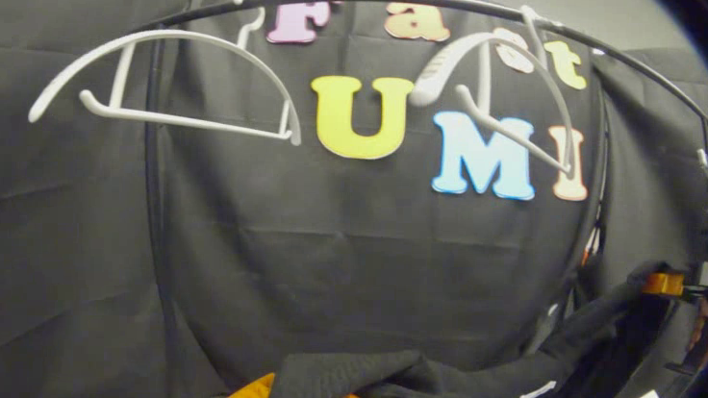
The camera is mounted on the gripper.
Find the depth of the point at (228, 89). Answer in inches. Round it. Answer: 38
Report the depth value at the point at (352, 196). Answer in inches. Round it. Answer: 34
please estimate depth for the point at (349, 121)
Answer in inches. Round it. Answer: 36
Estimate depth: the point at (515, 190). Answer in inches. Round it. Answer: 32
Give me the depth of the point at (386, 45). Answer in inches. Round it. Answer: 36
